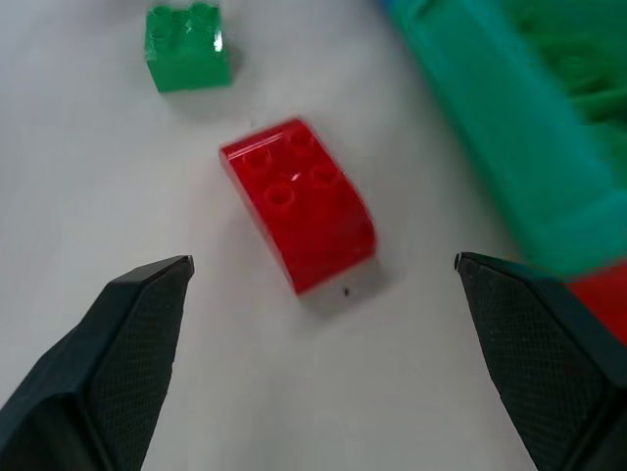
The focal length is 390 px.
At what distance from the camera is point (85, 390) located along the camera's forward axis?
0.055m

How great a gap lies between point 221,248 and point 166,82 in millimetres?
86

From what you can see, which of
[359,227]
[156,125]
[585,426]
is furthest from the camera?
[156,125]

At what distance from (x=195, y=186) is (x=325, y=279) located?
0.220 ft

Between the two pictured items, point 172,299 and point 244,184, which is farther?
point 244,184

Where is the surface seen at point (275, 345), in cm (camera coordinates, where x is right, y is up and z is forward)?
(-1.1, -3.8, 13.2)

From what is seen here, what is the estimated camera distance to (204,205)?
0.156 metres

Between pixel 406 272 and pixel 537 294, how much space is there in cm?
7.1

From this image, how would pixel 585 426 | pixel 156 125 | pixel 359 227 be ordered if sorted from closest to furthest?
pixel 585 426
pixel 359 227
pixel 156 125

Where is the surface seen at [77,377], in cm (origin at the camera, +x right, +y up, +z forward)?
(-3.4, -2.1, 5.6)

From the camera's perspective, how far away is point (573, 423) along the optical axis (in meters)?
0.061

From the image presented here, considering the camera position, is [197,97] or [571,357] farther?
[197,97]

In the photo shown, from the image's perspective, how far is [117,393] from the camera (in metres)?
0.062

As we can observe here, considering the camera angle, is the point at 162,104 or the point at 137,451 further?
the point at 162,104

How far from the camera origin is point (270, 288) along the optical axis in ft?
0.463

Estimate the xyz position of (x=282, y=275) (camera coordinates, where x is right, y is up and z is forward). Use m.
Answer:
(-0.009, -0.015, 0.144)

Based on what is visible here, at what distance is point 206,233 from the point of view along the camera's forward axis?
0.151 meters

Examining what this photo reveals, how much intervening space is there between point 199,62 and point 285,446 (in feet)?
0.506

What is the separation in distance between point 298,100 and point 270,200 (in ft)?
0.243

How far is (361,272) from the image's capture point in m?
0.143

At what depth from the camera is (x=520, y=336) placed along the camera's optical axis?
74 mm

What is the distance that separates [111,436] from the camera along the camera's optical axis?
0.198 feet

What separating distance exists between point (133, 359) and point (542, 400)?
0.072 metres
